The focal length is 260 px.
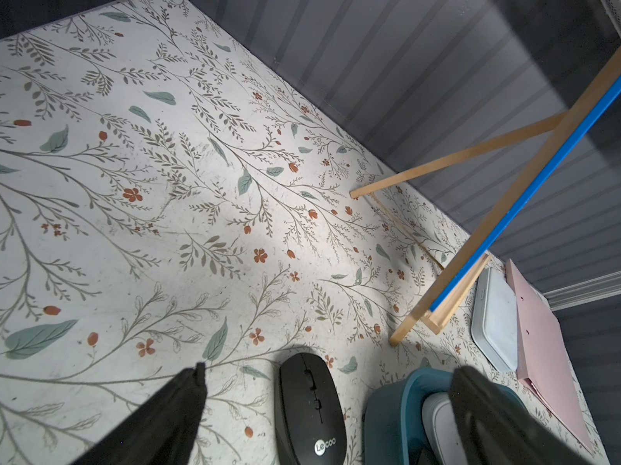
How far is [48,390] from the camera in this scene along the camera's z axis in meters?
0.170

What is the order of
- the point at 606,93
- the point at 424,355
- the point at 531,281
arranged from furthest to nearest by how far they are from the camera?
the point at 531,281 → the point at 424,355 → the point at 606,93

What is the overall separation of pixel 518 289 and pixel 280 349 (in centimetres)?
62.5

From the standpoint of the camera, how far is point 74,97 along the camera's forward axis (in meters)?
0.260

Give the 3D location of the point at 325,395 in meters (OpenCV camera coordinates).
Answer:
(0.014, 0.136, 0.232)

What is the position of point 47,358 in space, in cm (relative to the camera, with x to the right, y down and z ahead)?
(-16.7, 7.5, 17.5)

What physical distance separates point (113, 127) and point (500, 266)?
2.611ft

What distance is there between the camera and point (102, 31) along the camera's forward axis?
31.1 centimetres

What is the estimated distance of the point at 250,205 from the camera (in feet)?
1.026

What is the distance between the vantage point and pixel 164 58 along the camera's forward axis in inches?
13.53

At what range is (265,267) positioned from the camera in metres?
0.287

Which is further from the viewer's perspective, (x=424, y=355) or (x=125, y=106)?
(x=424, y=355)

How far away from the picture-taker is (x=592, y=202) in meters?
0.538

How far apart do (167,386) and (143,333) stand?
14.8 centimetres

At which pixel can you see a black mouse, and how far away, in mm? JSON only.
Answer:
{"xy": [309, 406], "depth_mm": 220}

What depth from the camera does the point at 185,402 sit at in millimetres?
87

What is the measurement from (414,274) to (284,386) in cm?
29.0

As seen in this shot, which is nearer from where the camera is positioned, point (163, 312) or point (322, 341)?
point (163, 312)
